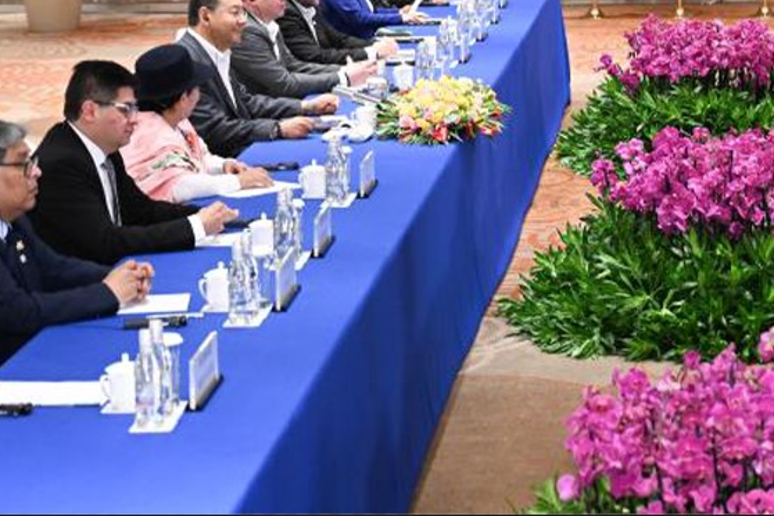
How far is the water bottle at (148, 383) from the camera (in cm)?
400.4
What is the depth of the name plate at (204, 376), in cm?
416.8
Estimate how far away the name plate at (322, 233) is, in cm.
548.4
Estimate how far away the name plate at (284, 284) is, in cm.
492.2
